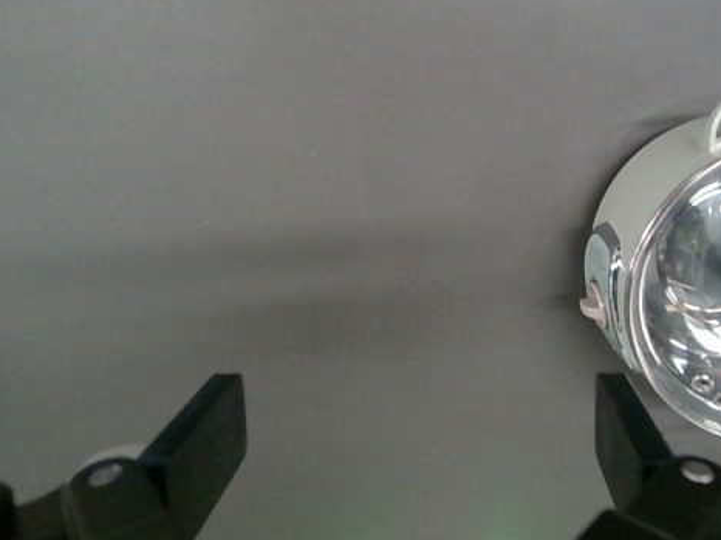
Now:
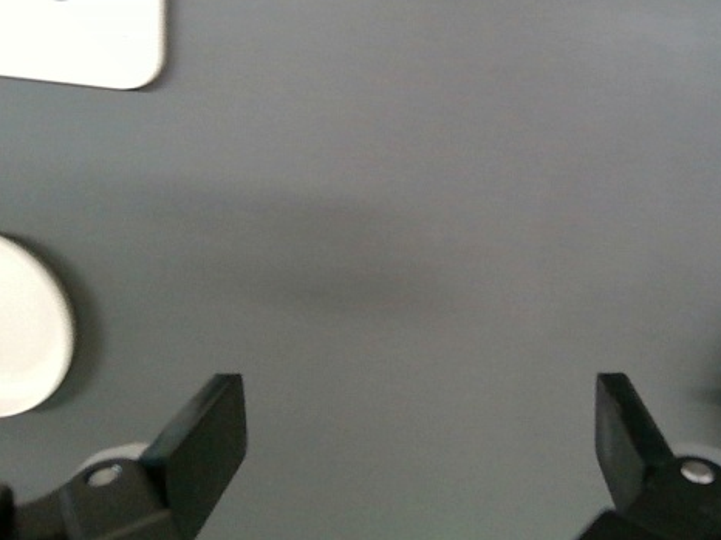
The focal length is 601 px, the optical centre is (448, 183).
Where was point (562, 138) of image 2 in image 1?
[359, 83]
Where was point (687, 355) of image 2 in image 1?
[528, 266]
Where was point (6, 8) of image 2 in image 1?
out of view
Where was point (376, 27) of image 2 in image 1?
[158, 11]
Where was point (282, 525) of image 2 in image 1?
hidden
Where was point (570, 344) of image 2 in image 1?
[417, 279]
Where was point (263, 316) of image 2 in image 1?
[123, 314]
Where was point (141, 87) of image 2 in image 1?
out of view
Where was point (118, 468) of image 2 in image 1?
on the gripper
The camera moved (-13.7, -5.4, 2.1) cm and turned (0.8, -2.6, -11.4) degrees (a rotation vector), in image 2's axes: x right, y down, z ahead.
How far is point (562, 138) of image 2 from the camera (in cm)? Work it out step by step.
Match in image 1: (359, 83)
Lens distortion: small
Without the rotation = (359, 83) rotated by (-0.8, 2.6, 11.4) degrees = (407, 79)
Parallax in x = 407 − 562 = -155 px
Pixels from centre = 407 − 448 = -41 px
Depth = (focal length × move right − pixels from centre × move ahead) ÷ parallax = (601 × (-13.7) − (-41) × 2.1) ÷ (-155) = (-8233.7 − (-86.1)) ÷ (-155) = -8147.6 ÷ (-155) = 52.6 cm
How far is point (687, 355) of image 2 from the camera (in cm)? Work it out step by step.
Match in image 1: (528, 266)
Lens distortion: small
Without the rotation = (528, 266) rotated by (-0.8, 2.6, 11.4) degrees = (537, 292)
Parallax in x = 537 − 687 = -150 px
Pixels from centre = 537 − 448 = 89 px
Depth = (focal length × move right − pixels from centre × move ahead) ÷ parallax = (601 × (-13.7) − 89 × 2.1) ÷ (-150) = (-8233.7 − 186.9) ÷ (-150) = -8420.6 ÷ (-150) = 56.1 cm
